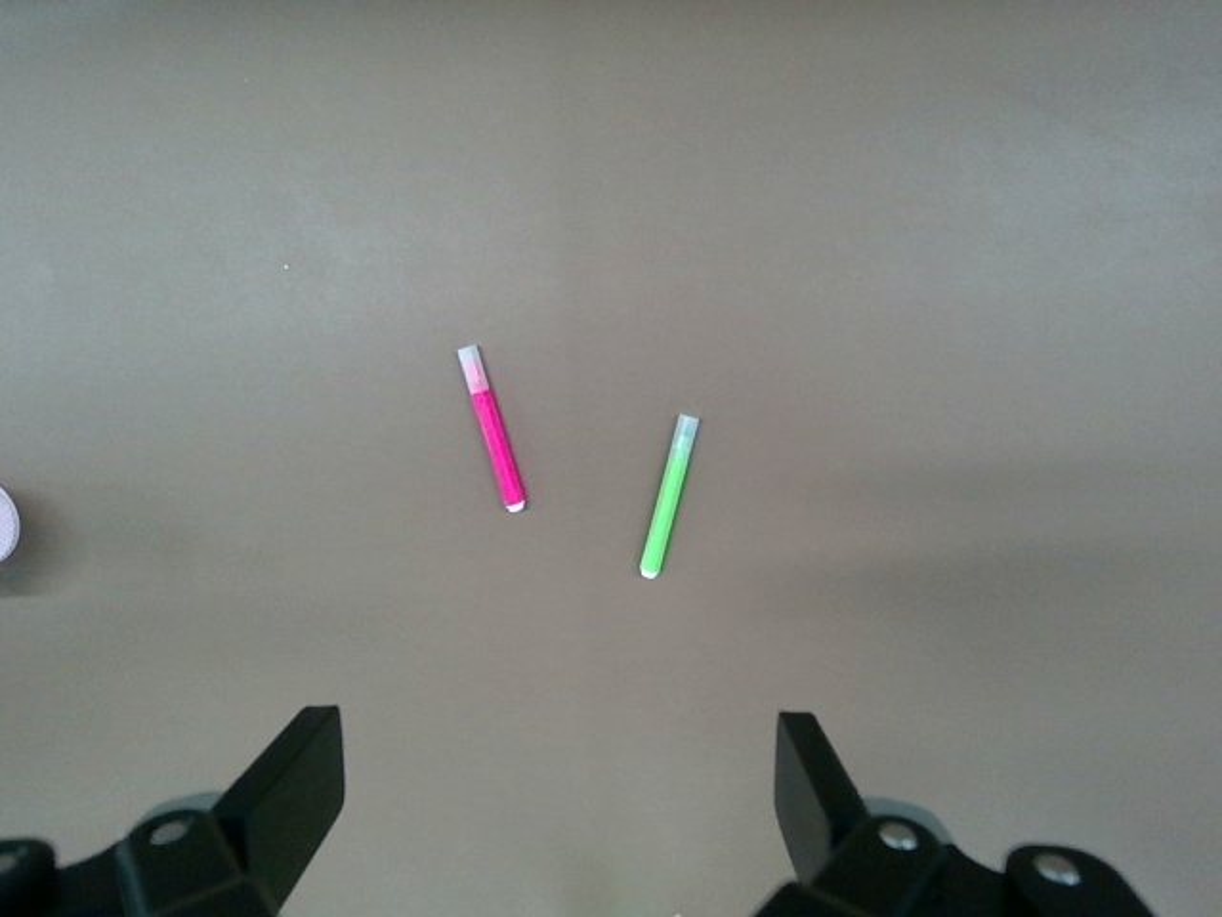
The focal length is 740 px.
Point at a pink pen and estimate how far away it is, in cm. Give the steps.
Pixel: (472, 367)
Endpoints: (467, 346), (518, 510)
Apparent size = sqrt((518 - 467)^2 + (510 - 346)^2) = 172 px
True size ≈ 13.2 cm
Distance from the camera = focal length * true size / apparent size = 740 * 13.2 / 172 = 56.8 cm
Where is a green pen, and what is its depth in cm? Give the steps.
Pixel: (684, 430)
Endpoints: (648, 578), (689, 417)
Apparent size = sqrt((689 - 648)^2 + (578 - 417)^2) = 166 px
True size ≈ 13.2 cm
Distance from the camera = focal length * true size / apparent size = 740 * 13.2 / 166 = 58.8 cm
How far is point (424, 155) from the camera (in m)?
0.545
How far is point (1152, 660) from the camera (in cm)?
58.6
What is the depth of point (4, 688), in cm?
64.1
